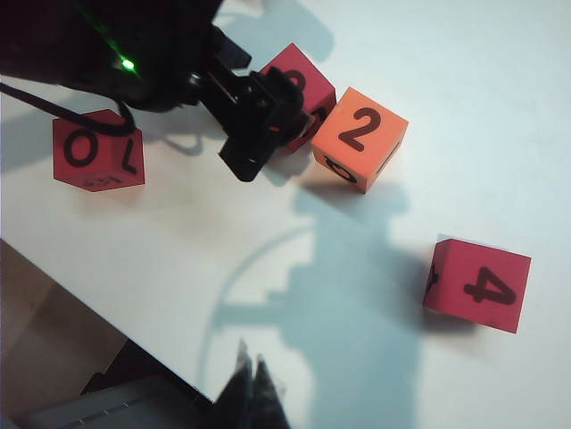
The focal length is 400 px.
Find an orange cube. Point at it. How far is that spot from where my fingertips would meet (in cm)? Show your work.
Where the fingertips would meet: at (252, 371), depth ~ 9.6 cm
Orange cube: at (359, 136), depth ~ 29.0 cm
Ahead = object depth - fingertip depth = 29.0 - 9.6 = 19.4 cm
Right of the fingertips ~ 5.9 cm
Down from the fingertips ~ -9.2 cm
Straight-line distance = sqrt(ahead**2 + right**2 + down**2) = sqrt(19.4**2 + 5.9**2 + (-9.2)**2) = 22.3 cm
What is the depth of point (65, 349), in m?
1.123
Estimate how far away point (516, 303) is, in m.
0.260
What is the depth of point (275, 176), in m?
0.348
